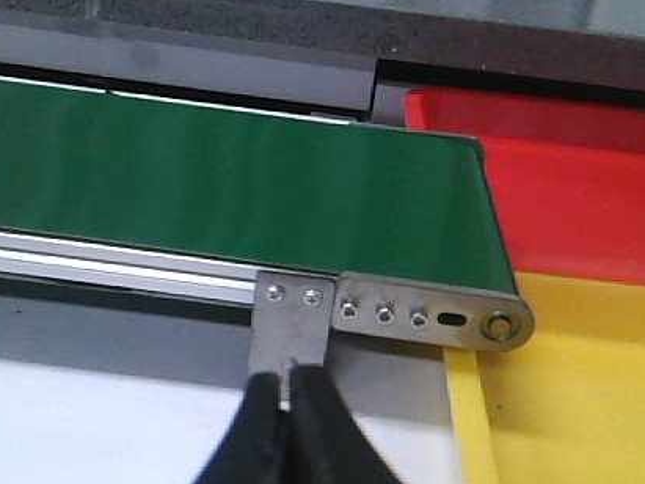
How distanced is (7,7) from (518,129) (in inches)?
16.17

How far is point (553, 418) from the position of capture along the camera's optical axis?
1.181 ft

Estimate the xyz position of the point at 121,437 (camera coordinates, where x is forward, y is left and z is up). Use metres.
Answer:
(0.322, 0.084, -0.081)

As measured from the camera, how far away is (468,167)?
1.358 ft

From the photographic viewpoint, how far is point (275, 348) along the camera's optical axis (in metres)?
0.34

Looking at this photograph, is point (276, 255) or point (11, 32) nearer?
point (276, 255)

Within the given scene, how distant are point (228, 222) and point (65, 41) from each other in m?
0.35

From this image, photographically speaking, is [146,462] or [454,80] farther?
[454,80]

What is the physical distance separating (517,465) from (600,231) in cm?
23.0

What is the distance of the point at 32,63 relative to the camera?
626 millimetres

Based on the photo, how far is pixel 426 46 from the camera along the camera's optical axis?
1.915ft

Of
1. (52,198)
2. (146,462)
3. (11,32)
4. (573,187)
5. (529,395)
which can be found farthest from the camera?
(11,32)

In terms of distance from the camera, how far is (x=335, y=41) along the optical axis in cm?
58.7

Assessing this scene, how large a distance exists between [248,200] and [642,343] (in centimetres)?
21.8

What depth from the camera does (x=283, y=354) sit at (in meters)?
0.34

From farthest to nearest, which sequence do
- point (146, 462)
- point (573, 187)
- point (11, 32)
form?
point (11, 32) > point (573, 187) > point (146, 462)

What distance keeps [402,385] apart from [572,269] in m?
0.11

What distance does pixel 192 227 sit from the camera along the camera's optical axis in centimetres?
33.5

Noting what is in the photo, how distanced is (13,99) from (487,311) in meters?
0.28

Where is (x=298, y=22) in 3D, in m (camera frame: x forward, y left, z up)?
(0.580, 0.018, 0.166)

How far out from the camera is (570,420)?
36.0 centimetres

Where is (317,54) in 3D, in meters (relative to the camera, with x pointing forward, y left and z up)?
(0.611, 0.004, 0.149)

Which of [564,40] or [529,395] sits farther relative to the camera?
[564,40]
